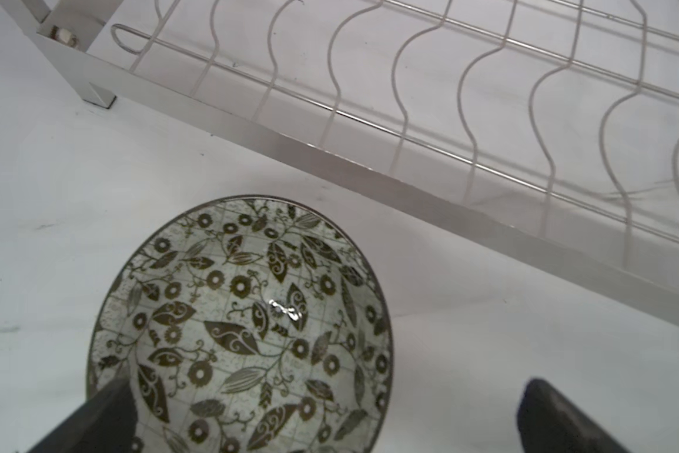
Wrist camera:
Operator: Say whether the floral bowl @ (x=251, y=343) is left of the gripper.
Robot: yes
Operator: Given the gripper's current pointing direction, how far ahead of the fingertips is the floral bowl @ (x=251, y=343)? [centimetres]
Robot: 8.1 cm from the fingertips.
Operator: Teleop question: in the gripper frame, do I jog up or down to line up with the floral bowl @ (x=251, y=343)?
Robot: It's down.
